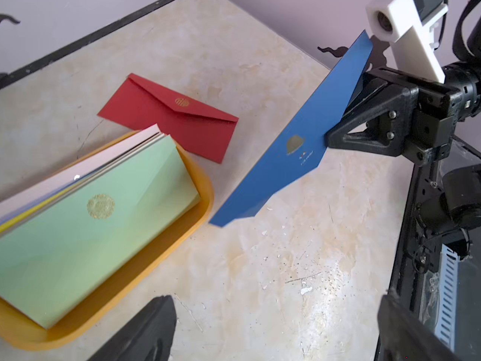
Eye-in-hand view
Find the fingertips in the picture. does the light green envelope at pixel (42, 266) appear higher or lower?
Higher
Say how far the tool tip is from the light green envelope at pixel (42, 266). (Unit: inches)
11.8 inches
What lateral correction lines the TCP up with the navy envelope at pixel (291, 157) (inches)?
Right by 0.8 inches
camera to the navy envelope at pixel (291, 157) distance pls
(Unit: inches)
9.7 inches
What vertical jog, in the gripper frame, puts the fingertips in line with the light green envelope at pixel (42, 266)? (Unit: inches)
Down by 4.6 inches
